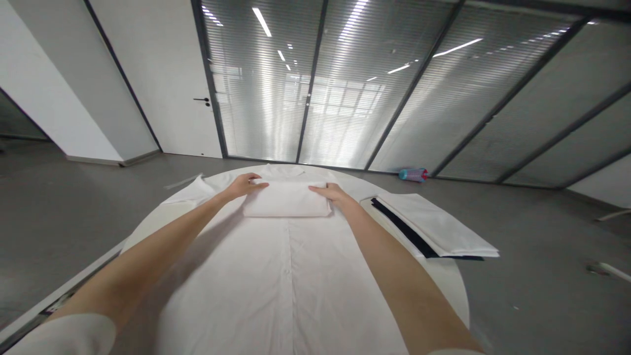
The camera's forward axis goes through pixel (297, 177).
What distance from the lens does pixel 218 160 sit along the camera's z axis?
7.709 ft

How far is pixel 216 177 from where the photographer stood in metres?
0.613

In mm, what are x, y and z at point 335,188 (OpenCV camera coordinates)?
(109, 42, 444)

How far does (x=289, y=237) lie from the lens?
0.388 m

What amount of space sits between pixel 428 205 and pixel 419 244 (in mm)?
170

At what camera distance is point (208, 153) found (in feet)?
7.616

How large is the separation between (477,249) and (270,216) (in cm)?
47.5

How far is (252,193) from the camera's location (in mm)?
456

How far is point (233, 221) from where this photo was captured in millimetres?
419

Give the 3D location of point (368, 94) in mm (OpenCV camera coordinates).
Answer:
(2739, -4215, 6000)

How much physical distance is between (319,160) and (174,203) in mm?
3153

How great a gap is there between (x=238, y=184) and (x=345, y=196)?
284 millimetres

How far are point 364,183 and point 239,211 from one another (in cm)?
50.5

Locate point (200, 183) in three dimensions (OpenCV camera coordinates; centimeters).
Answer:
(-35.9, 2.7, 57.8)

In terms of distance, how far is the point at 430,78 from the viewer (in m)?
2.320

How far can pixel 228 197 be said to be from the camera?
386 millimetres

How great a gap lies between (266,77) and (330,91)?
4933 millimetres

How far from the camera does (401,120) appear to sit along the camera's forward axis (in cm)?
228.1
